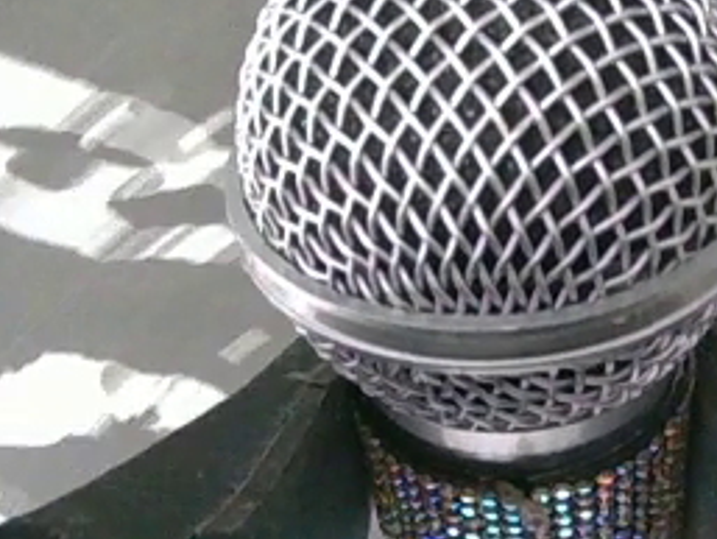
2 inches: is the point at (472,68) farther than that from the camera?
yes
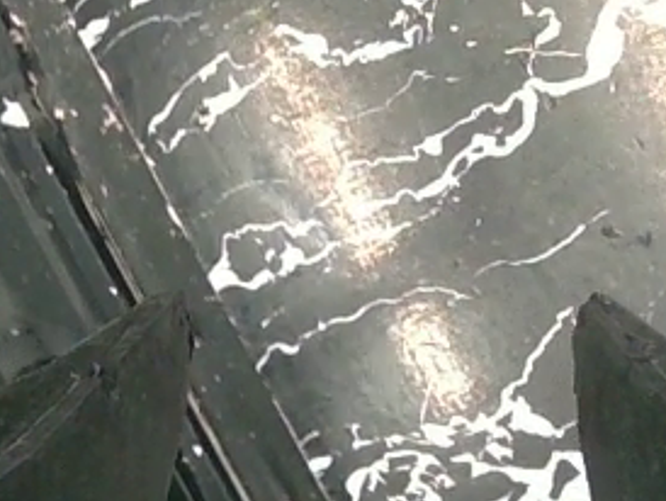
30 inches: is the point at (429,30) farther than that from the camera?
no
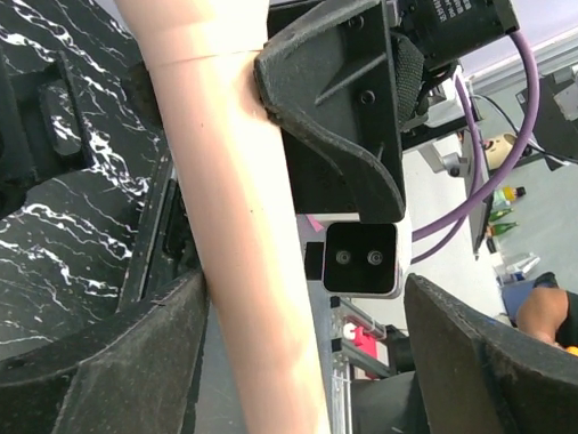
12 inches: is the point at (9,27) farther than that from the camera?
yes
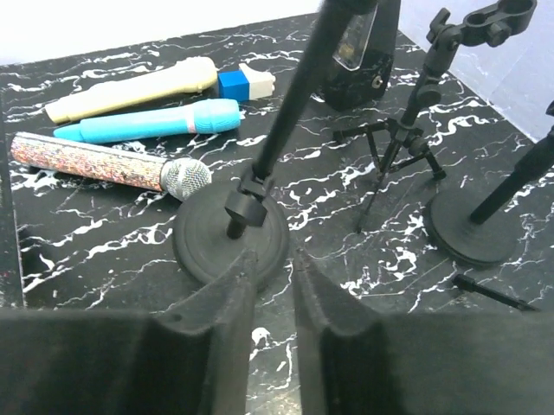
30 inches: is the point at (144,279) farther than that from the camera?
no
